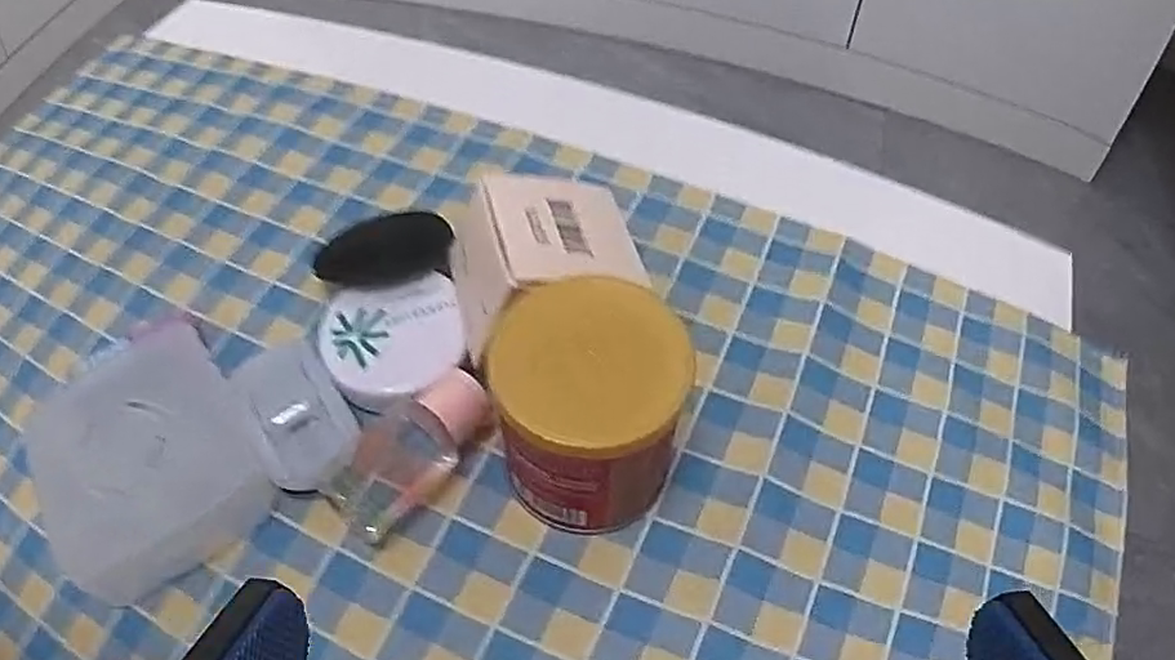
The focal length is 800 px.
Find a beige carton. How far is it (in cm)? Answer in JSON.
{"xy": [544, 242], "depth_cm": 24.7}
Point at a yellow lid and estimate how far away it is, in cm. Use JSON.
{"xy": [590, 404], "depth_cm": 20.7}
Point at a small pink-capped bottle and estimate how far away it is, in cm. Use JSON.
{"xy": [415, 462], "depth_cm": 24.8}
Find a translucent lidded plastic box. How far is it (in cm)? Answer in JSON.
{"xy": [145, 468], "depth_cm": 22.1}
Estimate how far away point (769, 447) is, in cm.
27.2
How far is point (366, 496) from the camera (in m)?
0.24
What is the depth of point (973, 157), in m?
1.09
